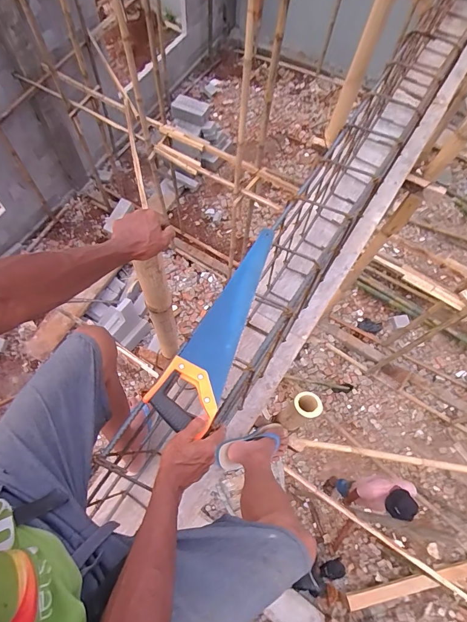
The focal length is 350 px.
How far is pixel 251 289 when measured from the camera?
2.235 ft

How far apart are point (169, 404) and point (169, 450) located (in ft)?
0.268

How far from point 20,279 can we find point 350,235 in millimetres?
1223

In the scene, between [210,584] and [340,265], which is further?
[340,265]

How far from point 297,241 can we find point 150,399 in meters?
0.979

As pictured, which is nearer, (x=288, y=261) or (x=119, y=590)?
(x=119, y=590)

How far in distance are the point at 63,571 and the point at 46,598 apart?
32mm

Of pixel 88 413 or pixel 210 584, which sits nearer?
pixel 210 584

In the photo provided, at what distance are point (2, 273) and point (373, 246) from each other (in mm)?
2075

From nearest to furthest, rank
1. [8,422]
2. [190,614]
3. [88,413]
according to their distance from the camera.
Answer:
1. [190,614]
2. [8,422]
3. [88,413]

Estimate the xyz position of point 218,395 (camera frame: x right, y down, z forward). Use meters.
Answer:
(-0.028, 0.155, 0.608)

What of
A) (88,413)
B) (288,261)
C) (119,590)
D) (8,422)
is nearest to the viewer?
(119,590)

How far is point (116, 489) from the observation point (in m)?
0.903

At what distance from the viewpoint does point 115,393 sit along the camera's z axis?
0.748 m

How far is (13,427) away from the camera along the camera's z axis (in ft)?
1.634

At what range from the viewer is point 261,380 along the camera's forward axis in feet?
3.700

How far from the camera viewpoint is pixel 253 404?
1.095 meters

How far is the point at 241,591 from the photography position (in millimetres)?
470

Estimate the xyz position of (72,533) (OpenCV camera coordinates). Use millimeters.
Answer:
(-220, 303, 422)

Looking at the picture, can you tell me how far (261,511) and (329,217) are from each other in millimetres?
1119

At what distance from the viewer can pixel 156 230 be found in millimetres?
594

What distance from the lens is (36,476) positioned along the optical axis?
1.529 ft

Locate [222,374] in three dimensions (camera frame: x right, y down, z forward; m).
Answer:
(-0.022, 0.116, 0.611)
